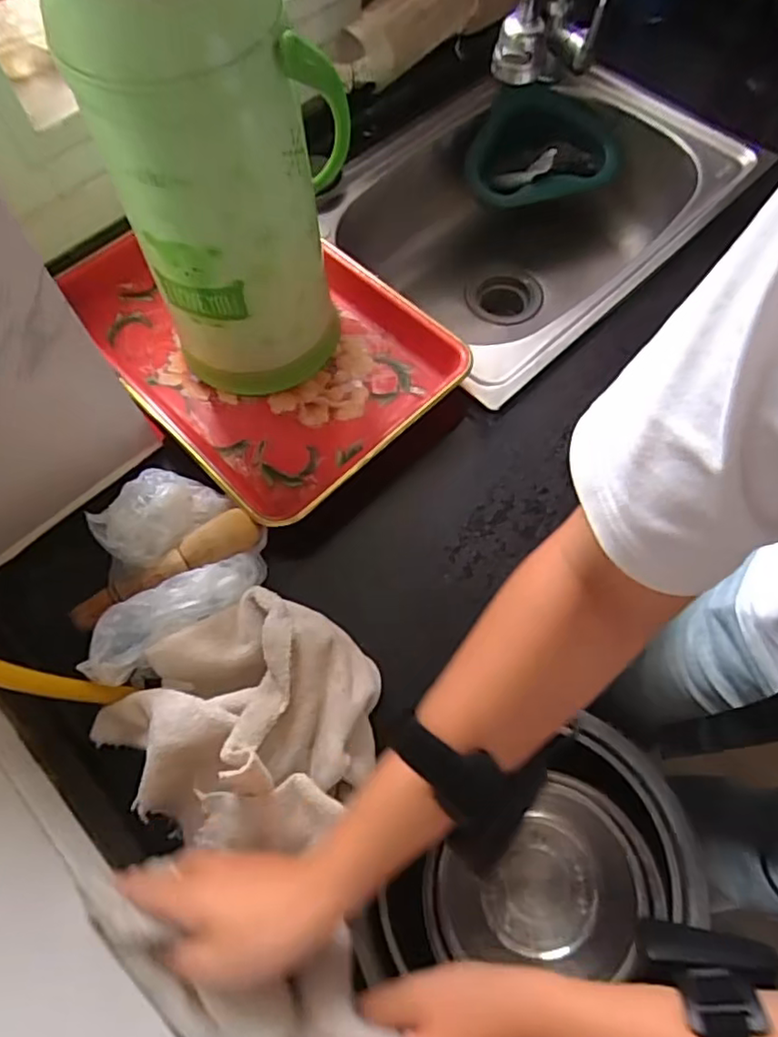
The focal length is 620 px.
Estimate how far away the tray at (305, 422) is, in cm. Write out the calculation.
Opposite edges: (119, 237), (355, 473)
True size ≈ 33.8 cm
Size in pixels = sqrt((355 - 119)^2 + (473 - 237)^2) = 334 px
Distance = focal length * true size / size in pixels = 620 * 33.8 / 334 = 62.7 cm
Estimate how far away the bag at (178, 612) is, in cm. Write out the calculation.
Opposite edges: (92, 682), (256, 552)
True size ≈ 16.6 cm
Size in pixels = sqrt((256 - 92)^2 + (682 - 552)^2) = 209 px
Distance = focal length * true size / size in pixels = 620 * 16.6 / 209 = 49.2 cm
